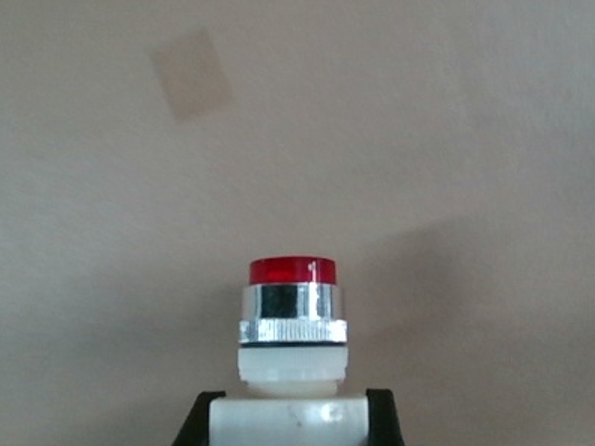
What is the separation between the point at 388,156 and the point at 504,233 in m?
0.047

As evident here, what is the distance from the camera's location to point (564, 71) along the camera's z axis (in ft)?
0.620

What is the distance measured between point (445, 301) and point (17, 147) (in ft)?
0.545

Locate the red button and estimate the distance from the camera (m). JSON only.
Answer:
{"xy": [293, 316], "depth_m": 0.146}

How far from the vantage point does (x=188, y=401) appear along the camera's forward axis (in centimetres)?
21.6

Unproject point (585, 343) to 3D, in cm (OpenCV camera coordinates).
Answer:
(9.8, 4.1, 19.3)

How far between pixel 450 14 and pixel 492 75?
2.6 cm

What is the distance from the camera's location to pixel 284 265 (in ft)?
0.497

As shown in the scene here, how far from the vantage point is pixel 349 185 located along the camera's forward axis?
0.203m

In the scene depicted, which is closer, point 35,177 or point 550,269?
point 550,269

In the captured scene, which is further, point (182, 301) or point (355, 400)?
point (182, 301)

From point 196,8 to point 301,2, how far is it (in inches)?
1.50

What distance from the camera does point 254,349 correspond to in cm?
14.5

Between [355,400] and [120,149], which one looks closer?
[355,400]

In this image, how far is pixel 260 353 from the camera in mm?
144

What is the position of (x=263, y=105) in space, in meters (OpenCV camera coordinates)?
(-0.012, -0.041, 0.206)

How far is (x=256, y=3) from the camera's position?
204 mm

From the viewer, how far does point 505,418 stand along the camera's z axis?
19.8 cm
